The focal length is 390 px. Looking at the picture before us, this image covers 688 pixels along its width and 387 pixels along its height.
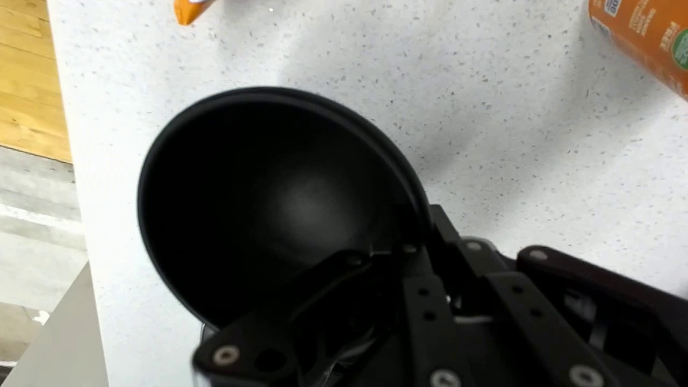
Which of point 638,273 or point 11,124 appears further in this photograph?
point 11,124

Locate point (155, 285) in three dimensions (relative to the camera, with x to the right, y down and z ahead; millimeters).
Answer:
(-203, 101, 414)

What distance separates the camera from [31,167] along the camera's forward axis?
4.825ft

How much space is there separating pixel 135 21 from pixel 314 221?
0.535 ft

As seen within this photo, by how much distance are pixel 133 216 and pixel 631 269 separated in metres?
0.45

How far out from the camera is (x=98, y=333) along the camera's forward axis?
45.69 inches

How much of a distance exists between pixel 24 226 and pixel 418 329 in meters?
2.13

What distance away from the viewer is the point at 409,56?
0.24 meters

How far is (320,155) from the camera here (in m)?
0.19

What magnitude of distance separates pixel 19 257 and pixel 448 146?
7.356ft

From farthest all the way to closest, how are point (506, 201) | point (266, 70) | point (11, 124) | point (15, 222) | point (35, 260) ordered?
point (35, 260)
point (15, 222)
point (11, 124)
point (506, 201)
point (266, 70)

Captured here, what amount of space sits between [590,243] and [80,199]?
44.0cm

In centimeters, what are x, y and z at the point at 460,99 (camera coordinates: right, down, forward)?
(7.4, -5.9, 25.8)

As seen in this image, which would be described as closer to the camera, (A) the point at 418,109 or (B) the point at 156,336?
(A) the point at 418,109

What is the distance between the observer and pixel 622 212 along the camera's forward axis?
0.31 m

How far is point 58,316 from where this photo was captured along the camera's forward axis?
1175mm

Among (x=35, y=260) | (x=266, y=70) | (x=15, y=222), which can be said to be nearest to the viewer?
(x=266, y=70)

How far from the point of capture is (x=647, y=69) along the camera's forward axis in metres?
0.18

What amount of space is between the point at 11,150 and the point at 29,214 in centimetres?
34.3

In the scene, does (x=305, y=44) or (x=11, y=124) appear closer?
(x=305, y=44)

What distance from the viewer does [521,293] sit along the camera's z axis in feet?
0.31

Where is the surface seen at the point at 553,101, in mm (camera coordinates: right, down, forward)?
(134, -57, 255)

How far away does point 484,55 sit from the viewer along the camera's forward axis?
23.8 cm
